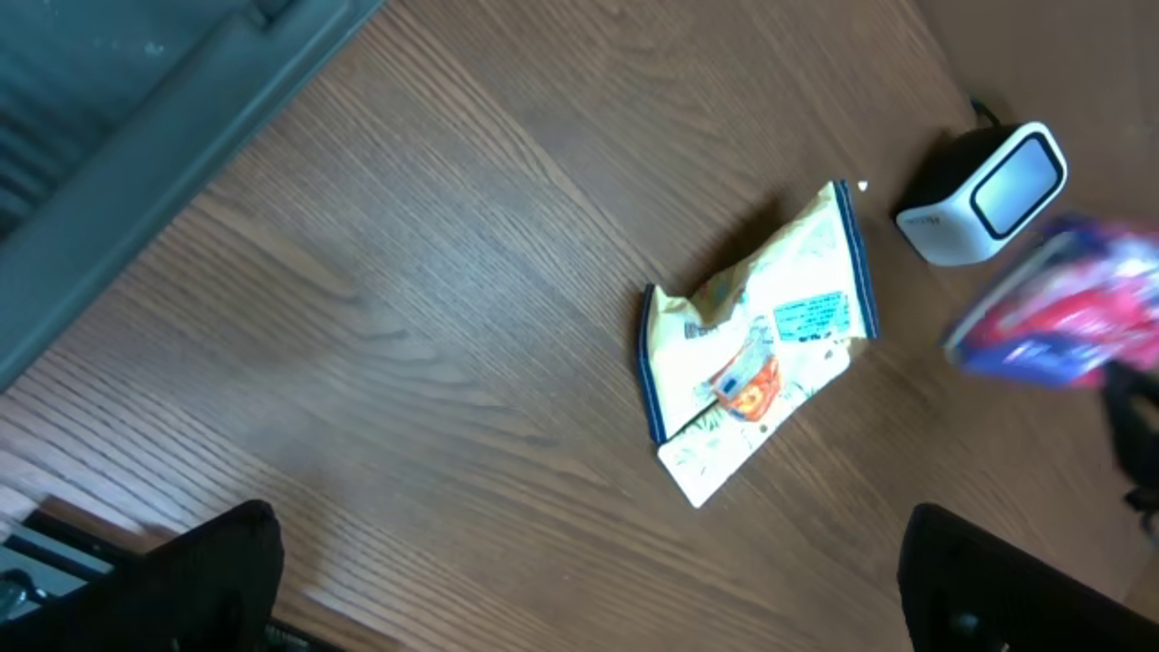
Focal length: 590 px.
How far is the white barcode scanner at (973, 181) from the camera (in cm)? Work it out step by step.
True size ≈ 10.5 cm
Opposite edges: (939, 152), (1023, 226)
Size in the image = √((1023 − 939)² + (226 − 152)²) = 112 px
Depth = focal length × true size / size in the image = 590 × 10.5 / 112 = 55.3 cm
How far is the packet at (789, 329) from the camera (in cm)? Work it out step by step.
True size ≈ 21.4 cm
Opposite edges: (647, 412), (870, 283)
Size in the image = √((870 − 647)² + (412 − 283)²) = 258 px
Depth = focal length × true size / size in the image = 590 × 21.4 / 258 = 48.9 cm
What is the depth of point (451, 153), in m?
0.401
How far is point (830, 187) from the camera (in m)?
0.465
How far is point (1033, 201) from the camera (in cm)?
54.8
